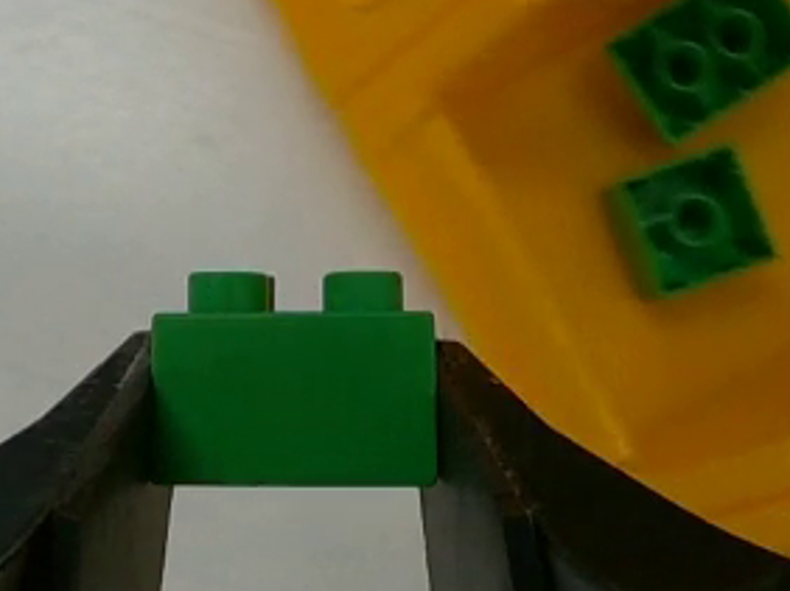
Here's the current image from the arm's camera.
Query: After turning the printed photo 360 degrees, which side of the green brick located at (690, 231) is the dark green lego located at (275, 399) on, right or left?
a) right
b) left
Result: b) left
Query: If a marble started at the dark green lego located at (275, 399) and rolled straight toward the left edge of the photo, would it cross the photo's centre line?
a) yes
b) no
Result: b) no
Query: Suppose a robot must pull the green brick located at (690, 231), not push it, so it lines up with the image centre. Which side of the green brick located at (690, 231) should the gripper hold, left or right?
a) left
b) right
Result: a) left
